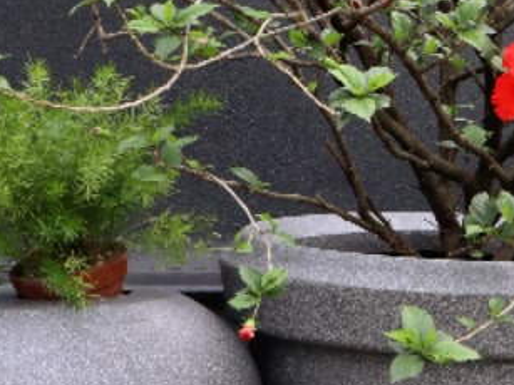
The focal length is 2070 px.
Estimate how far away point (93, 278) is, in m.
3.984
